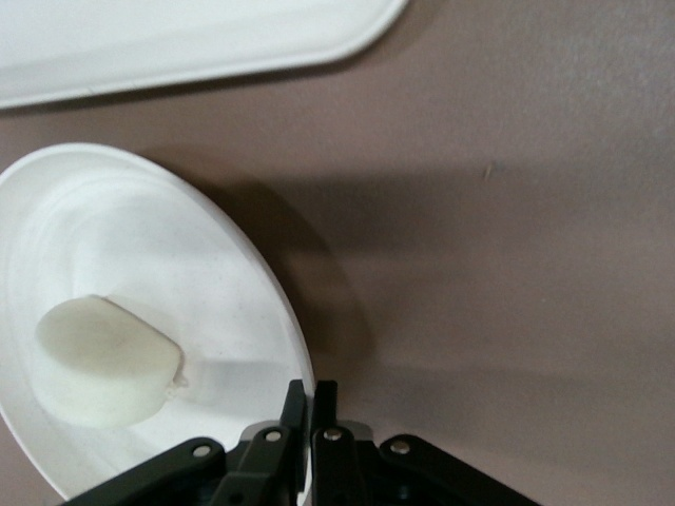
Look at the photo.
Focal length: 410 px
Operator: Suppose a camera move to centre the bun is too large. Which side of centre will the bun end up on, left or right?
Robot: right
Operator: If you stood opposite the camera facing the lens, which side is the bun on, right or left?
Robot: right
